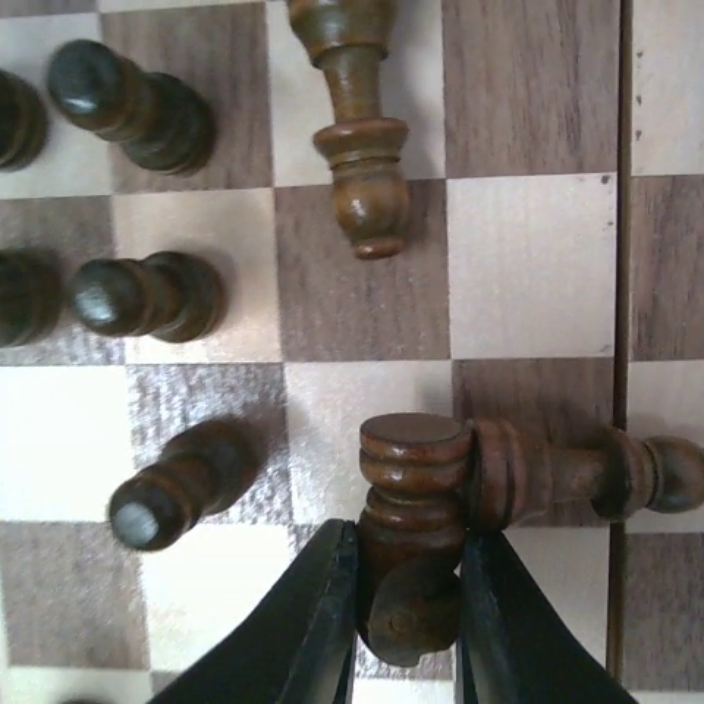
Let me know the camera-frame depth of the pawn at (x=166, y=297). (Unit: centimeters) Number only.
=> 8.5
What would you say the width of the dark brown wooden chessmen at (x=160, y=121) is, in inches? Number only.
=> 0.5
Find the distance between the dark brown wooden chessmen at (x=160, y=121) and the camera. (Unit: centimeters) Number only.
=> 8.5
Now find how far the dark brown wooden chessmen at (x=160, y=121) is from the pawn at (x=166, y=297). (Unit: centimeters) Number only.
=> 2.6
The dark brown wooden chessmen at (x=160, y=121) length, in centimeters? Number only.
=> 2.7
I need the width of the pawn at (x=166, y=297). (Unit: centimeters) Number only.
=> 1.2
